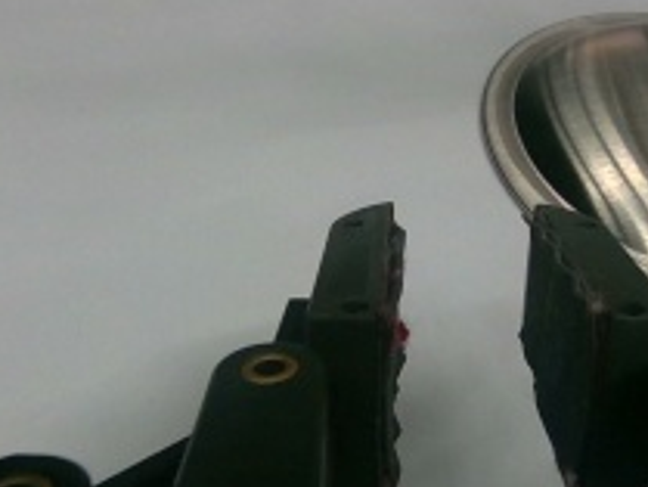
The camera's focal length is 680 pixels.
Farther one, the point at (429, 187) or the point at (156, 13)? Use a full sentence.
Of the point at (429, 187) and the point at (156, 13), the one farther from the camera is the point at (156, 13).
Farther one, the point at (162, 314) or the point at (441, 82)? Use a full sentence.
Of the point at (162, 314) and the point at (441, 82), the one farther from the camera is the point at (441, 82).
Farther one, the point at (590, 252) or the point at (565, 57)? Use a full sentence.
Of the point at (590, 252) and the point at (565, 57), the one farther from the camera is the point at (565, 57).
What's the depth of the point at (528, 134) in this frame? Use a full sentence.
Along the camera's viewing axis, the point at (528, 134) is 18.1 cm out.
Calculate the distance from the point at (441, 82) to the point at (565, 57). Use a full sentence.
As the crow flies, the point at (441, 82) to the point at (565, 57) is 4.2 cm.
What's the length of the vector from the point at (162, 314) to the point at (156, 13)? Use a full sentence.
The actual distance between the point at (162, 314) and the point at (156, 13) is close to 12.4 cm.
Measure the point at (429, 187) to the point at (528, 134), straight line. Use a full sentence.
Taking depth into account, the point at (429, 187) and the point at (528, 134) are 3.4 cm apart.
